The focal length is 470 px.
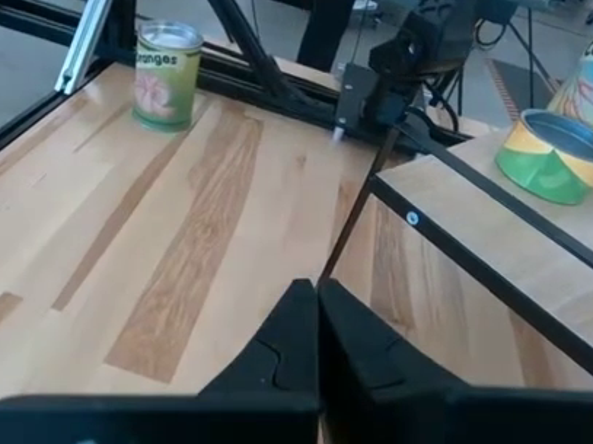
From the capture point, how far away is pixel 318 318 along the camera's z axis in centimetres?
8.4

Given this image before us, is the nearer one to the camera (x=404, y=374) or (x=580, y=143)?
(x=404, y=374)

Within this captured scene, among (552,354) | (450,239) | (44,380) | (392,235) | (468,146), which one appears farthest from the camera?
(392,235)

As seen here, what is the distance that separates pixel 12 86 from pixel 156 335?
201.2 cm

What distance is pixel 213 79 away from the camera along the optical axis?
61.1 centimetres

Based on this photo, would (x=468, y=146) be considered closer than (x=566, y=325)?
No

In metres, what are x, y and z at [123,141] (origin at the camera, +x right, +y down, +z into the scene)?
(-0.183, -0.085, 0.487)

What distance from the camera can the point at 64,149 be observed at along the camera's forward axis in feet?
1.479

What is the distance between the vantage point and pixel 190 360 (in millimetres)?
322

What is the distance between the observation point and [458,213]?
0.276 m

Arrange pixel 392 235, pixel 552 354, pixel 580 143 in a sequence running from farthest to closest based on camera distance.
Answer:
pixel 392 235 → pixel 552 354 → pixel 580 143

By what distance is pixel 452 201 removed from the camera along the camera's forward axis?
0.283 m

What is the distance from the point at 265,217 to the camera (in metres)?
0.458

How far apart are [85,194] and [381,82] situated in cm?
36.7

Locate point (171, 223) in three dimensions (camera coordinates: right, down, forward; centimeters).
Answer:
(-11.2, 0.1, 41.5)

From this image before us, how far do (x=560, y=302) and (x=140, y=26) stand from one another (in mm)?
443

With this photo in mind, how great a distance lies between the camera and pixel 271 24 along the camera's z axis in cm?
100.9

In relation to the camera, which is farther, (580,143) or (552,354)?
(552,354)

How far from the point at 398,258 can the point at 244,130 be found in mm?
239

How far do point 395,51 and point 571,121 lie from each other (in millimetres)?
255

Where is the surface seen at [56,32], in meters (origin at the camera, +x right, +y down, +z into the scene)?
(-0.318, -0.250, 0.599)

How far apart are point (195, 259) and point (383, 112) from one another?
1.074 feet

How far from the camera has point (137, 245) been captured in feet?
1.265
